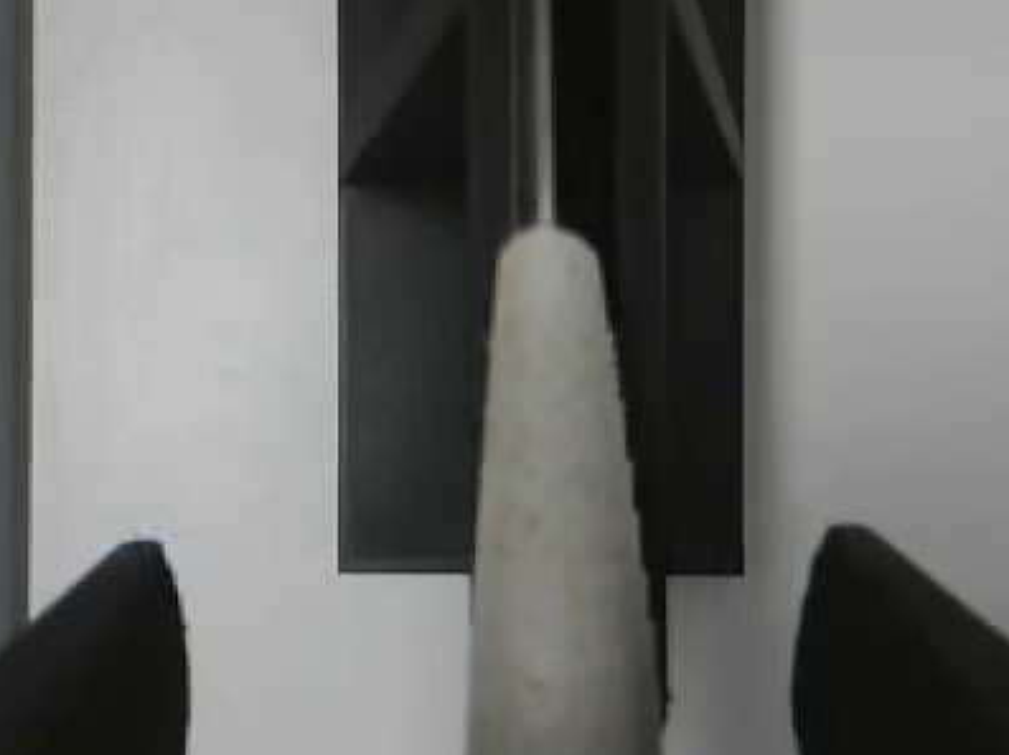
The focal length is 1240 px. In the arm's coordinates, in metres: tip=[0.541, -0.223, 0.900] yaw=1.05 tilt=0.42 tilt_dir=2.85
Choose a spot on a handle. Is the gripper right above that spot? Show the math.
Handle: pixel (568, 702)
Where the gripper would land: (496, 636)
Error right in the image ≈ 0.007 m
Error up in the image ≈ 0.000 m
Image right, in the arm's axes = (cos(yaw), sin(yaw)) = (cos(1.05), sin(1.05)) = (0.498, 0.867)
Image up, in the arm's axes = (-sin(yaw), cos(yaw)) = (-0.867, 0.498)
Move = error right · image right + error up · image up = 0.007 · (0.498, 0.867) + 0.000 · (-0.867, 0.498) = (0.003, 0.006) m
Goal = tip + move = (0.541, -0.223) + (0.003, 0.006) = (0.544, -0.217) m
Distance to move = √(0.003² + 0.006²) = 0.007 m
Lined up (within 0.02 m)? 0.007 < 0.02, so yes
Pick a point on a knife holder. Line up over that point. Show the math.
Knife holder: pixel (415, 374)
Where the gripper would land: (496, 636)
Error right in the image ≈ -0.025 m
Error up in the image ≈ 0.024 m
Image right, in the arm's axes = (cos(yaw), sin(yaw)) = (cos(1.05), sin(1.05)) = (0.498, 0.867)
Image up, in the arm's axes = (-sin(yaw), cos(yaw)) = (-0.867, 0.498)
Move = error right · image right + error up · image up = -0.025 · (0.498, 0.867) + 0.024 · (-0.867, 0.498) = (-0.033, -0.010) m
Goal = tip + move = (0.541, -0.223) + (-0.033, -0.010) = (0.508, -0.233) m
Distance to move = √((-0.033)² + (-0.010)²) = 0.034 m
Lined up before moving (within 0.02 m)? 0.034 ≥ 0.02, so no
